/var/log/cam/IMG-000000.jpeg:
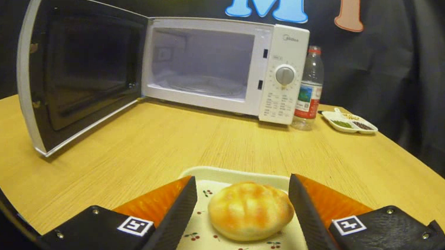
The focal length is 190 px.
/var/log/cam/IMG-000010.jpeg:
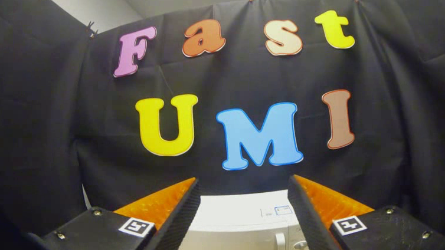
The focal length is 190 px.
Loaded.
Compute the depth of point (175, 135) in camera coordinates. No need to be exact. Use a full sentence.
Measured from the camera, point (175, 135) is 0.81 m away.
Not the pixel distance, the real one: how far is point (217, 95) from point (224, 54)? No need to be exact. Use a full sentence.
The actual distance between point (217, 95) and point (224, 54) is close to 0.23 m.
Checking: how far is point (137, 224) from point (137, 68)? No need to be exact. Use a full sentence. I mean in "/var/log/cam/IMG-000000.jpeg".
Between point (137, 224) and point (137, 68), the distance is 0.47 m.
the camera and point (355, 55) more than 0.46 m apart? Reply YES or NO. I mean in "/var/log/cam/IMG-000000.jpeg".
YES
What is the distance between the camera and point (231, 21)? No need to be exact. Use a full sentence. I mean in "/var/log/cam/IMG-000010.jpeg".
Point (231, 21) is at a depth of 0.84 m.
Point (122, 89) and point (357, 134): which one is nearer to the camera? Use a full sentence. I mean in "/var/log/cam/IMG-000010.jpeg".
Measured from the camera, the closer of point (122, 89) and point (357, 134) is point (357, 134).
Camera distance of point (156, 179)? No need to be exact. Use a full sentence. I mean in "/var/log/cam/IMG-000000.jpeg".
Looking through the camera, point (156, 179) is about 0.23 m away.
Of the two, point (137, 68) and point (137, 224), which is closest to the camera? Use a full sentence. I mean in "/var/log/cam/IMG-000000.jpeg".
Between point (137, 68) and point (137, 224), the lens is nearest to point (137, 224).
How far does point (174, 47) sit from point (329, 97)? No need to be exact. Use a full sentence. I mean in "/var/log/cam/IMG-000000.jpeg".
Point (329, 97) and point (174, 47) sit about 0.64 m from each other.
